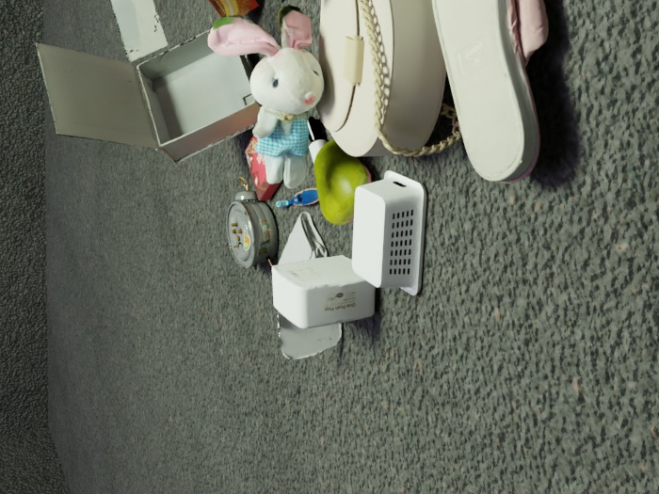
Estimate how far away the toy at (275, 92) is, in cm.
95.7
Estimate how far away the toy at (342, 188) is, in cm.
104.8
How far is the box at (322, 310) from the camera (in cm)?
107.0
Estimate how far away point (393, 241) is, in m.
0.940
